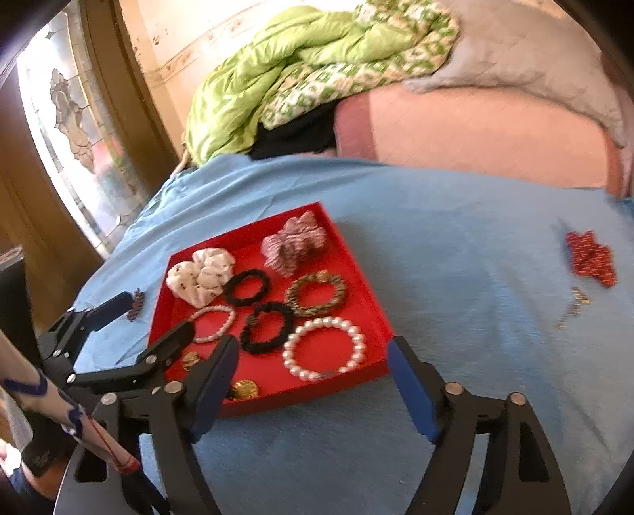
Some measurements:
How far is point (268, 137) from me, looking through this camera?
A. 10.3 inches
B. 49.6 inches
C. 22.6 inches
D. 108.6 inches
Answer: C
Is it the case that point (245, 425) is closer to the camera than point (245, 369)?
A. No
B. Yes
Answer: B
How far is point (120, 234) from where the picture was taken?
A. 59.7 inches
B. 31.2 inches
Answer: B
Check whether the distance from the camera to point (306, 82) is below 30 inches.
A. No
B. Yes
Answer: B
how much behind point (201, 350) is point (211, 192)
A. 17.0 inches
B. 5.8 inches
C. 29.1 inches
D. 9.9 inches
Answer: D
Distance between point (120, 234) and point (211, 192) please
A. 26.5 inches
B. 45.4 inches
Answer: A
Could you tell me how far apart point (268, 137) and point (245, 369) really are?
A. 44.1 inches
B. 23.1 inches
Answer: B
How far is point (306, 82) from point (245, 425)?
A. 25.6 inches
B. 16.0 inches
Answer: A
